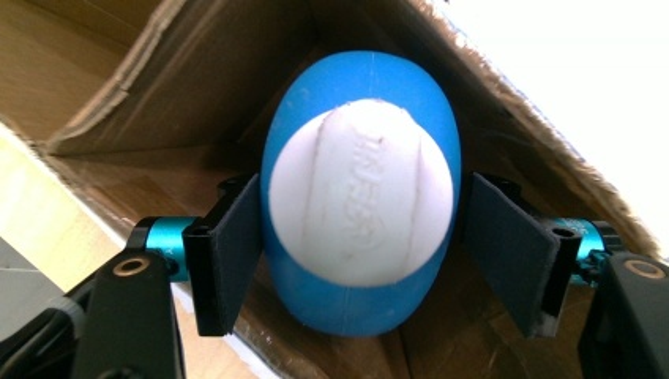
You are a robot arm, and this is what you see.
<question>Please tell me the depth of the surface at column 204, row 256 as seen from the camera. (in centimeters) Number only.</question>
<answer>7.0</answer>
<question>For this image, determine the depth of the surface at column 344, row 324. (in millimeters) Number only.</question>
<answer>99</answer>
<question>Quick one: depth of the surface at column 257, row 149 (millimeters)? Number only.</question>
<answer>254</answer>
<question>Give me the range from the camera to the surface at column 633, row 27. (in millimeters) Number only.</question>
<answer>226</answer>
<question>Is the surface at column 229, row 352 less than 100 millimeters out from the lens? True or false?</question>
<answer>False.</answer>
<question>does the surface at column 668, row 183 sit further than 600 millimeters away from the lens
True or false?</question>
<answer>False.</answer>
